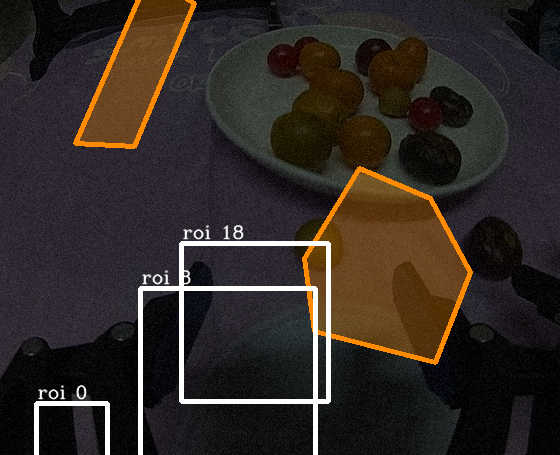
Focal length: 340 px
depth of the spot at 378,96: 28.1 centimetres
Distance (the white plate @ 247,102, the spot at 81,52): 30.0 centimetres
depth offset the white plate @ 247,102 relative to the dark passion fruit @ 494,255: 10.0 centimetres
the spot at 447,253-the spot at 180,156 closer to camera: the spot at 447,253
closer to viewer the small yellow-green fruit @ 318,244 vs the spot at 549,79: the small yellow-green fruit @ 318,244
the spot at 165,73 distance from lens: 30.1 centimetres
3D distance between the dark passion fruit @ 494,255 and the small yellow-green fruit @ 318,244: 10.5 centimetres
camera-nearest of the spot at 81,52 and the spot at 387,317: the spot at 387,317
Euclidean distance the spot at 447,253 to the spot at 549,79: 37.3 centimetres
